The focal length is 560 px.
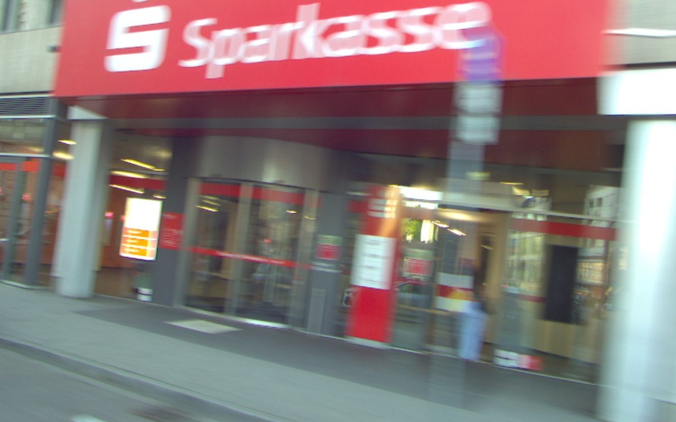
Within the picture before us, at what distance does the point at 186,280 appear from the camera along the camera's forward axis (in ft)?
36.0

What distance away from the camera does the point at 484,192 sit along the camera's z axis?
10.2 meters

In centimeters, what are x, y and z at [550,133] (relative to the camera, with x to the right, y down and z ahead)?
(282, -98, 802)

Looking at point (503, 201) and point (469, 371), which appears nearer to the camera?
point (469, 371)

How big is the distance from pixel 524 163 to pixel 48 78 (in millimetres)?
9336

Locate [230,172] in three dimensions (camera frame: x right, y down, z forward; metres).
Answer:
(-2.03, -0.70, 10.50)

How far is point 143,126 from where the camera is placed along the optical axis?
34.9ft

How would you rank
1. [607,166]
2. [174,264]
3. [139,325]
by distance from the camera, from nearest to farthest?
[139,325] < [607,166] < [174,264]

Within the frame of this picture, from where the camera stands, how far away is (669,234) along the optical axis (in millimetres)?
6734

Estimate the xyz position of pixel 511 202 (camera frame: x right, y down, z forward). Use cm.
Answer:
(293, -12, 1008)

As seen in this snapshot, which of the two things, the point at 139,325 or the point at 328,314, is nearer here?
the point at 139,325

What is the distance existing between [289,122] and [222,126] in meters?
1.28

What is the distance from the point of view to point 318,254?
1054 centimetres

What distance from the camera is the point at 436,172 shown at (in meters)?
10.4

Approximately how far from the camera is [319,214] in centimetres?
1063

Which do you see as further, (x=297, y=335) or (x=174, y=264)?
(x=174, y=264)

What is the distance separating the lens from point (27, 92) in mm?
11369

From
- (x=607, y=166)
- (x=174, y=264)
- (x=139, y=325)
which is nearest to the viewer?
(x=139, y=325)

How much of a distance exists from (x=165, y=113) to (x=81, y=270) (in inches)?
143

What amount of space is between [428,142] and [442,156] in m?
1.23

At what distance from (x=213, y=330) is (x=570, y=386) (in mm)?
5575

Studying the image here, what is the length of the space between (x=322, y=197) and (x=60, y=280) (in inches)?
214

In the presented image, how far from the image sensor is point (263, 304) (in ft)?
49.1
